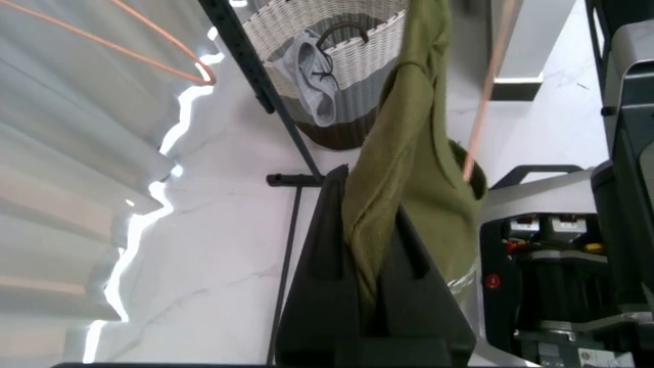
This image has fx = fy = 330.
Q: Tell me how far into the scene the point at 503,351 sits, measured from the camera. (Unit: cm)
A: 67.1 centimetres
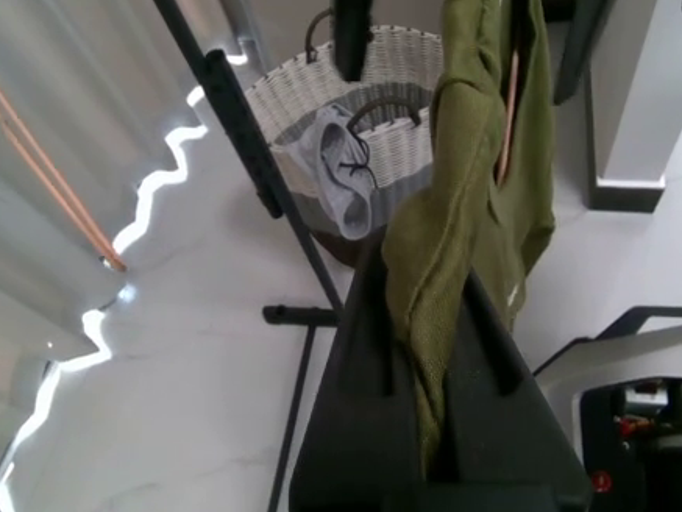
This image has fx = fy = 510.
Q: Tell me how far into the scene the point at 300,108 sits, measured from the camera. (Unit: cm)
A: 112.6 centimetres
